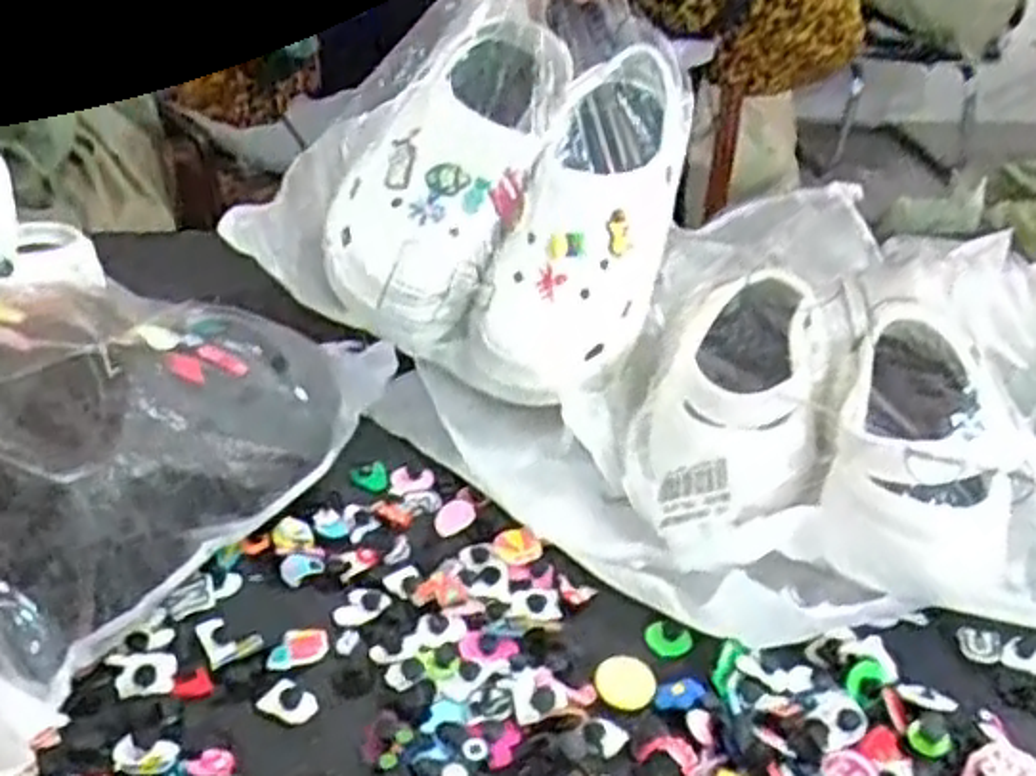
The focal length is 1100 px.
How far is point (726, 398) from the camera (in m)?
0.623
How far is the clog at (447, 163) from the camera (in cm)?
74.6
